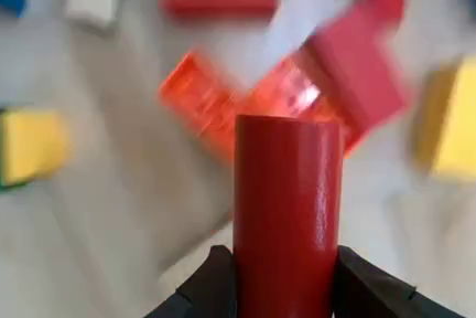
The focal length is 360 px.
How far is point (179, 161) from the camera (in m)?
0.23
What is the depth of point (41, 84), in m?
0.21
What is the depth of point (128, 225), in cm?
23.8
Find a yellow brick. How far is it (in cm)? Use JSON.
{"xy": [469, 87], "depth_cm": 19.4}
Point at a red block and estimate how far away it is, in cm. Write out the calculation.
Location: (288, 148)
Endpoints: (234, 233), (338, 238)
Apparent size = √((338 - 234)² + (238 - 233)²) = 104 px
Actual size ≈ 2.8 cm
Depth = focal length · actual size / apparent size = 360 · 2.8 / 104 = 9.7 cm
